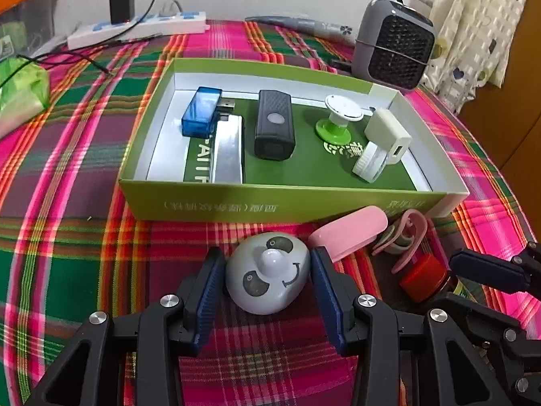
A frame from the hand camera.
Query: Could you tell me the width of the blue USB stick located at (202, 111)?
Result: 2.5 cm
Query: What's the range from the camera to the green box located at (282, 203)?
Result: 12.9 cm
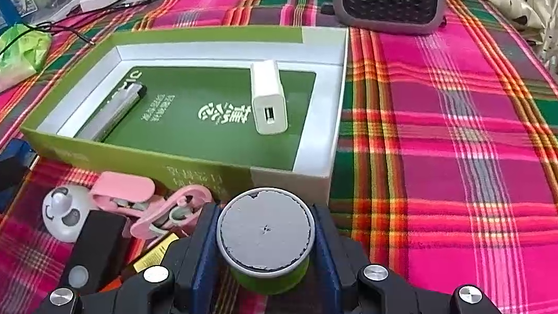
Query: Could you tell me the width of the white charger cube located at (268, 95)?
Result: 2.1 cm
Query: What's the range from the camera to the grey lid located at (265, 237)?
Result: 10.4 cm
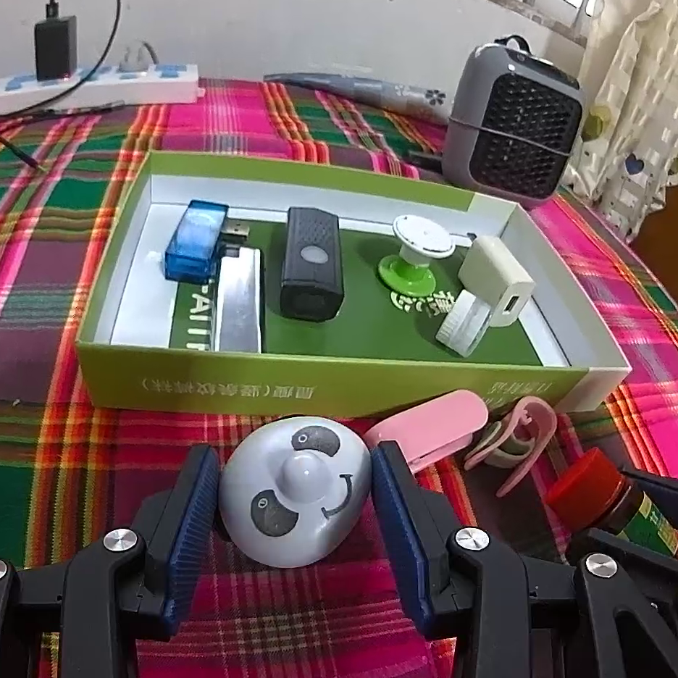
Query: What's the range from the camera to the white charger located at (495, 282)?
Result: 21.2 cm
